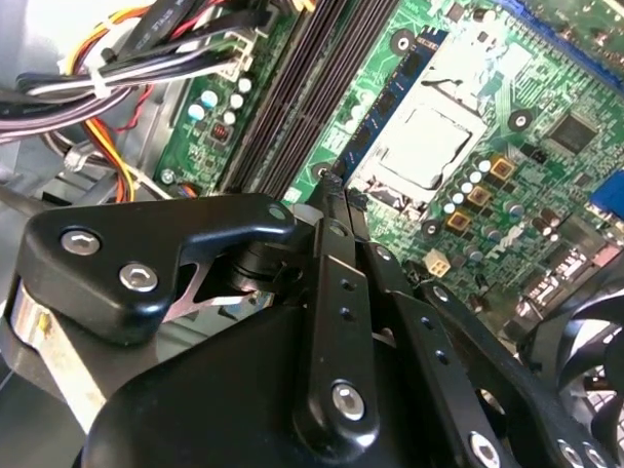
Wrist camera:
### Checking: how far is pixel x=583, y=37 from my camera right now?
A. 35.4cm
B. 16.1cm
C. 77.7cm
B

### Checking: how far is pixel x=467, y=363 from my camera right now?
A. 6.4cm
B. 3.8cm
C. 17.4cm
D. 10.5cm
D

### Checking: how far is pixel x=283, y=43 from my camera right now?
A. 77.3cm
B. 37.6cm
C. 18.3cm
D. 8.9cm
C

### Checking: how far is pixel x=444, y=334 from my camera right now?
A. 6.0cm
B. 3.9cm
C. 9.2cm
C

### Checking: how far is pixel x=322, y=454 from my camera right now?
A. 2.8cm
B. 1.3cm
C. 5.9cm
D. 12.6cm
C

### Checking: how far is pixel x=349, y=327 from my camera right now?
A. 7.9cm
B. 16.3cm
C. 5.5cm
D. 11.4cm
A

